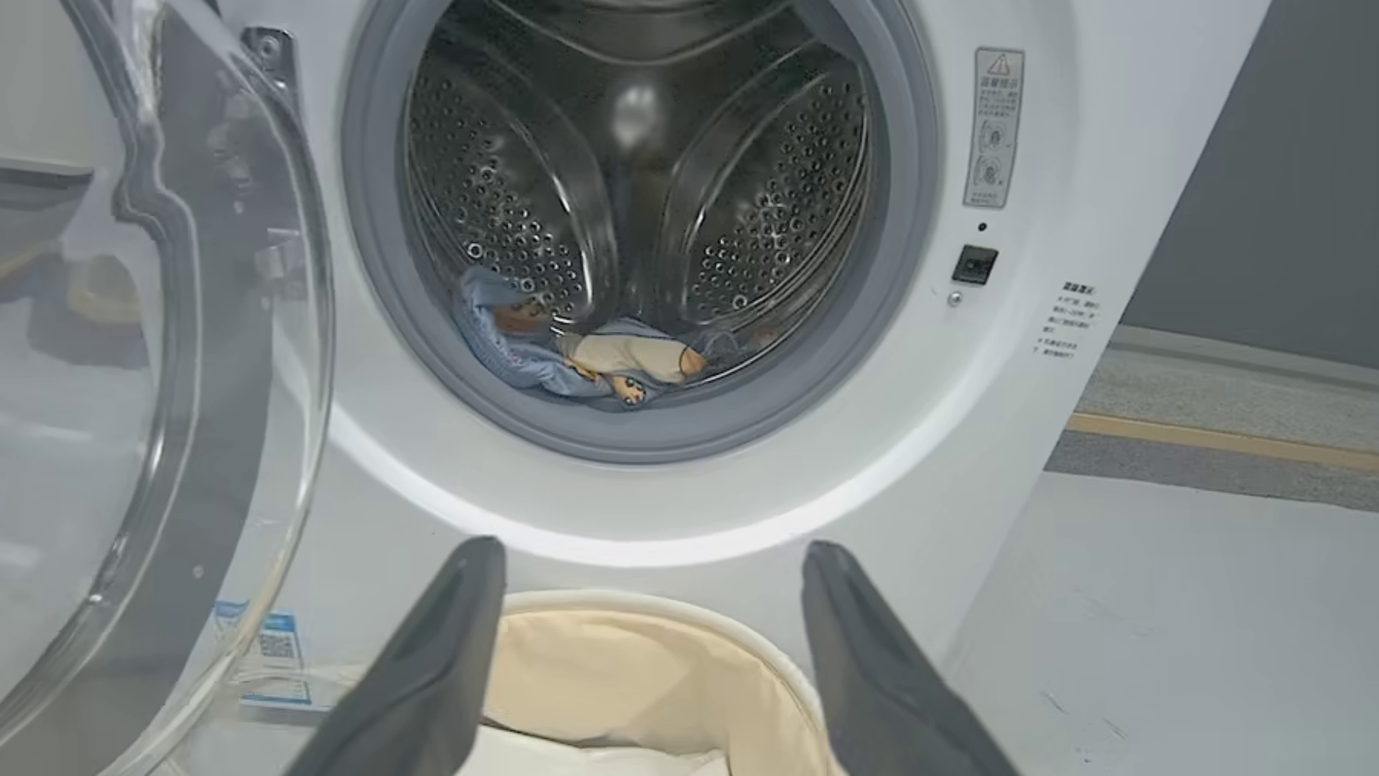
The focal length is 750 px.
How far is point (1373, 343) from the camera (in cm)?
152.3
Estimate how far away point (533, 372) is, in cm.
51.3
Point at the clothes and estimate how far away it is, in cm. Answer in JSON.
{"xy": [574, 351], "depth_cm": 54.2}
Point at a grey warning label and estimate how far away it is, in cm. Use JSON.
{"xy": [995, 129], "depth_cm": 40.5}
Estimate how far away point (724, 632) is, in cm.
54.5
